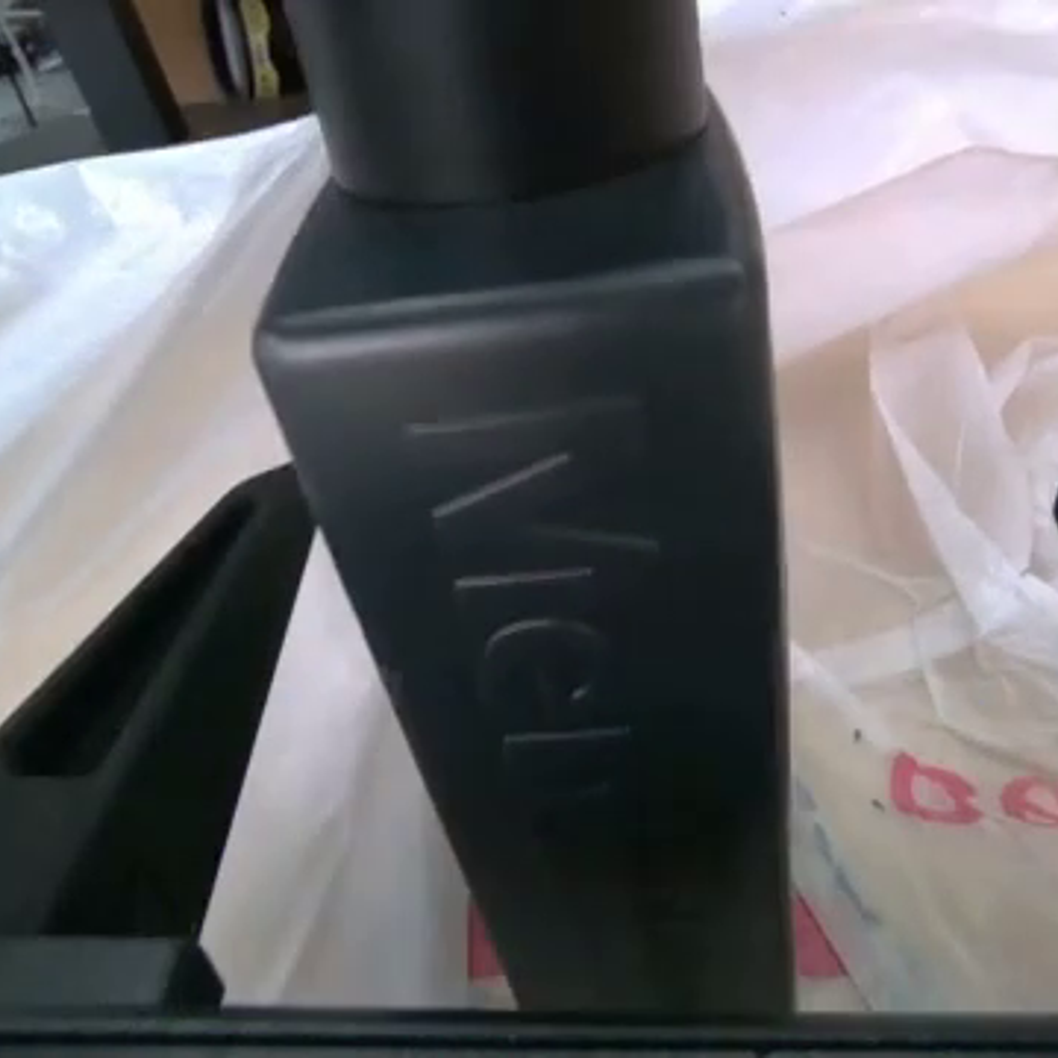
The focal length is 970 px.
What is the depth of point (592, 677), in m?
0.076
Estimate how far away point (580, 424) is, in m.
0.063
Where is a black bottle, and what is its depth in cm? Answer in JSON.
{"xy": [512, 348], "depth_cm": 6.0}
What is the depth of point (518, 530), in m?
0.068
